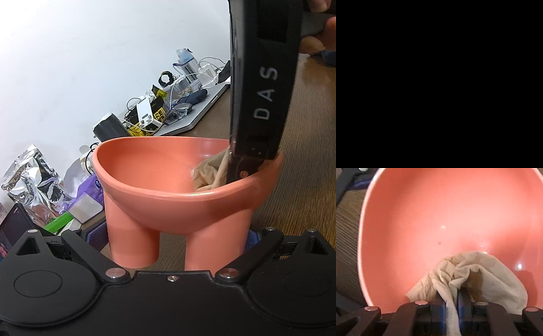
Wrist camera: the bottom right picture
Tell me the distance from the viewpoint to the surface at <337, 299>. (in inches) 5.8 inches
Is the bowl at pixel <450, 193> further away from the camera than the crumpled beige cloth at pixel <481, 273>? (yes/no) Yes
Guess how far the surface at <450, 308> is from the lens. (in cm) 11.4 centimeters
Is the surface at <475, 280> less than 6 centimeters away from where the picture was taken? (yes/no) No
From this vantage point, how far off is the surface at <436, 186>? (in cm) 16.5 centimeters
